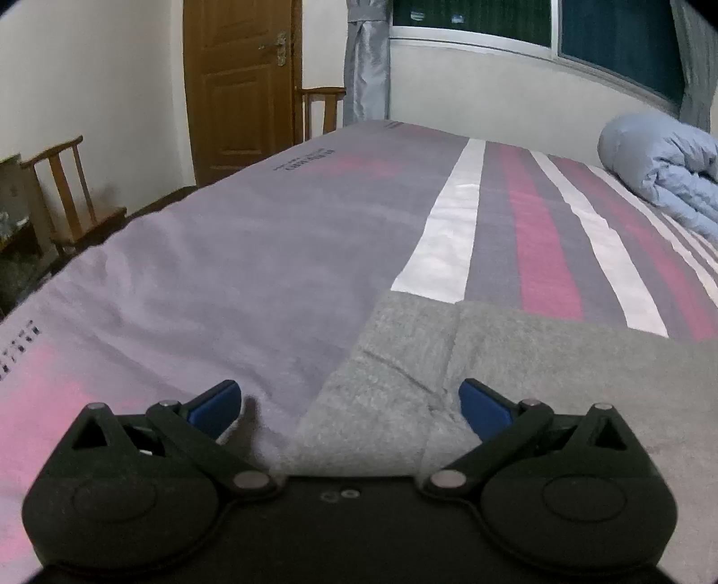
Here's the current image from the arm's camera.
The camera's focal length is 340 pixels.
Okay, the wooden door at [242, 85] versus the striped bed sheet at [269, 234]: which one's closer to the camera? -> The nearer one is the striped bed sheet.
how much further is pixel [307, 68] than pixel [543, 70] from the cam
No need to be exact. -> That's about 1 ft.
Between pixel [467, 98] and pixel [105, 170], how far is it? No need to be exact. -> It's about 6 ft.
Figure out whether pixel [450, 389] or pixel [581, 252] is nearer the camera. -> The closer one is pixel [450, 389].
